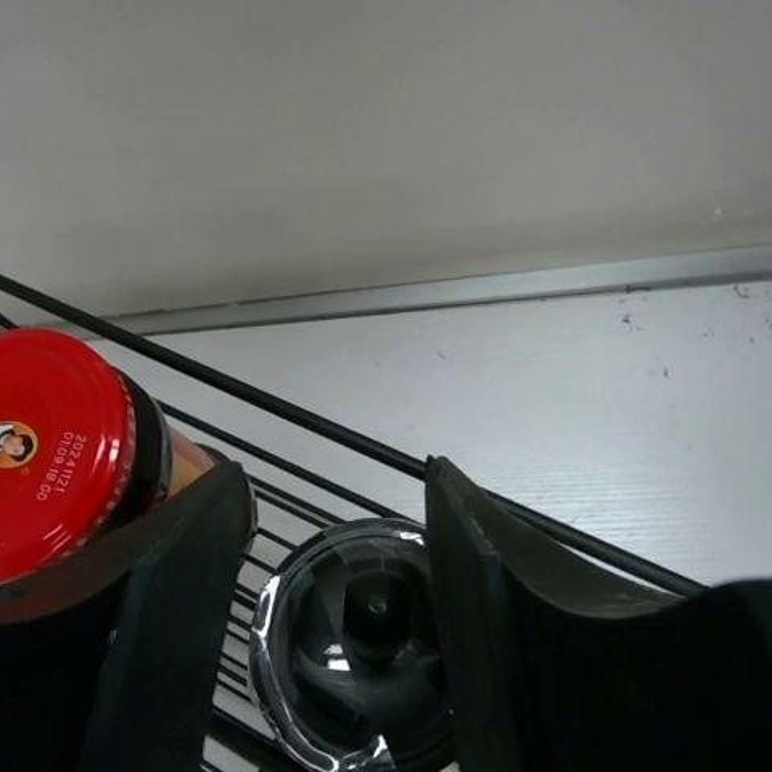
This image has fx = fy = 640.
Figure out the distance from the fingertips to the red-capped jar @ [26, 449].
About 3.0 inches straight-line.
